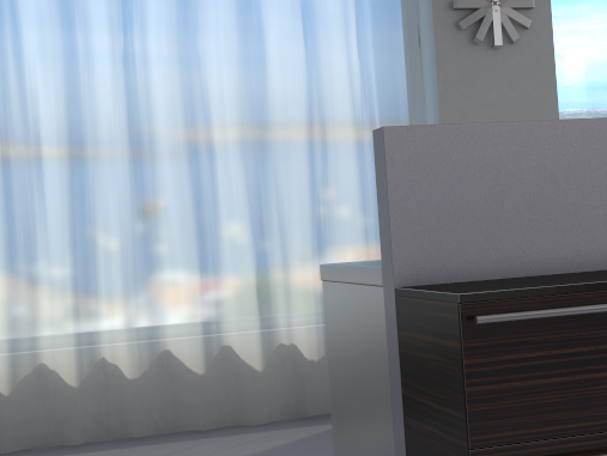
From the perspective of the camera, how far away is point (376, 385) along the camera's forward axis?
315 cm

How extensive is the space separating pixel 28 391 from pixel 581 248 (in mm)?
3429

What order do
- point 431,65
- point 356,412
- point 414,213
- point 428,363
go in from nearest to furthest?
point 428,363
point 414,213
point 356,412
point 431,65

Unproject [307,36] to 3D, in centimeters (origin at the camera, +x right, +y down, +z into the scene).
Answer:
(2, -106, 589)

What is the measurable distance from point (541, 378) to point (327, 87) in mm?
3678

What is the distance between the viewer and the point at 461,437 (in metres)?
2.50

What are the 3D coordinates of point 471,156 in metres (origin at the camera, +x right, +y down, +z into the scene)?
(0.47, -0.20, 2.98)

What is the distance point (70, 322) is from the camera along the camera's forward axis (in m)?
5.56

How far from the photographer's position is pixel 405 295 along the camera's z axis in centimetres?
284

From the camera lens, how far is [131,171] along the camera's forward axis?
565 cm

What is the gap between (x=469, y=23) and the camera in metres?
6.01

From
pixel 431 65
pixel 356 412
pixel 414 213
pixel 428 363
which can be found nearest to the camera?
pixel 428 363

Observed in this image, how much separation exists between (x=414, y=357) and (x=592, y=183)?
0.77m

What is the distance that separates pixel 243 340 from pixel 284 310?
0.28 m

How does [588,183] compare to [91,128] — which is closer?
[588,183]

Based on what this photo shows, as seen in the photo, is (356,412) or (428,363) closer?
(428,363)

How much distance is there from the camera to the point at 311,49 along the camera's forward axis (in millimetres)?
5932

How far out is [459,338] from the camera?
2.48 meters

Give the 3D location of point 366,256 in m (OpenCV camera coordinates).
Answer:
(0.36, 0.16, 5.94)

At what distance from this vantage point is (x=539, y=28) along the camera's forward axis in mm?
6176

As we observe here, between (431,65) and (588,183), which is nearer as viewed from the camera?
(588,183)

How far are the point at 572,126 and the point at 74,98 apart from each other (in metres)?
3.26

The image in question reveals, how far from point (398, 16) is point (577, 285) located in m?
3.74
